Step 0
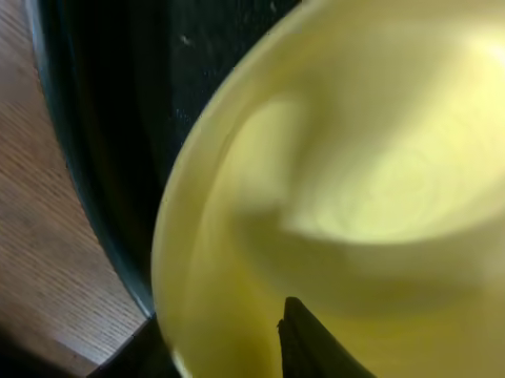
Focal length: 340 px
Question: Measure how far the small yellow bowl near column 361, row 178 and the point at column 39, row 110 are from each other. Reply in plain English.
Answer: Approximately 3.8 inches.

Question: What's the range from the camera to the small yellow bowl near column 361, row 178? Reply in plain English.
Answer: Somewhere near 3.8 inches.

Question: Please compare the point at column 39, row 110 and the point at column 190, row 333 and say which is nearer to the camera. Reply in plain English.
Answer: The point at column 190, row 333 is closer.

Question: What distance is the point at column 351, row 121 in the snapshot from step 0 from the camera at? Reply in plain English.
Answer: It's roughly 3.5 inches from the lens.

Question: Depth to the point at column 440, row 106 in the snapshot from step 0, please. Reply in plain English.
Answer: Its depth is about 3.5 inches.

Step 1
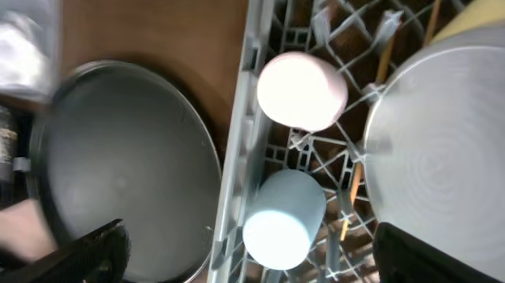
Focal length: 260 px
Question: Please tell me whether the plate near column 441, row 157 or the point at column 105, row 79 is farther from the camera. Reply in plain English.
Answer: The point at column 105, row 79 lies farther out.

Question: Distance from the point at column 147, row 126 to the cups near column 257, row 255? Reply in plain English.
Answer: Best guess: 9.8 inches.

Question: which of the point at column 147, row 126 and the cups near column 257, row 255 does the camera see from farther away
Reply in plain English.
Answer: The point at column 147, row 126 sits farther back.

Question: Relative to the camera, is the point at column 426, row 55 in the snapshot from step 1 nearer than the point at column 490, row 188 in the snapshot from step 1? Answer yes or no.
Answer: no

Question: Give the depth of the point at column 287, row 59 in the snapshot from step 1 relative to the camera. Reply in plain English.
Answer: Somewhere near 7.8 inches.

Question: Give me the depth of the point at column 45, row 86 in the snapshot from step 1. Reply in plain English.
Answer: Estimated at 16.6 inches.

